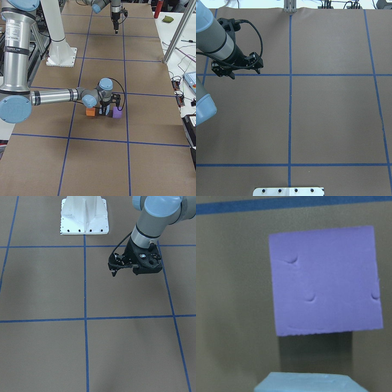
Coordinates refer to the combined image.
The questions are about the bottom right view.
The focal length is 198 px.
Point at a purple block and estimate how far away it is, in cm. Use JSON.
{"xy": [324, 282], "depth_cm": 11.3}
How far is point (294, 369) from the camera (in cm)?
17.4
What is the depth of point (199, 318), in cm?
17.7
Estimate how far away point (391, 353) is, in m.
0.171
